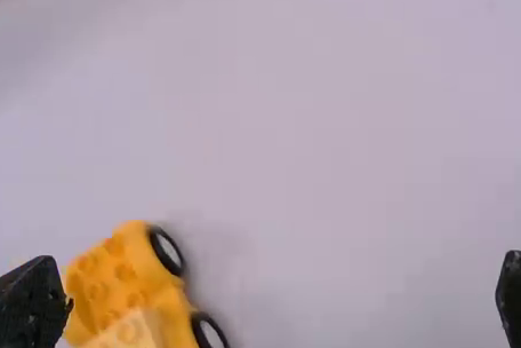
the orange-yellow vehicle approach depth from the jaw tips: 5.3 centimeters.
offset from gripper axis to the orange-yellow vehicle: Left 5.8 centimeters, down 8.5 centimeters.
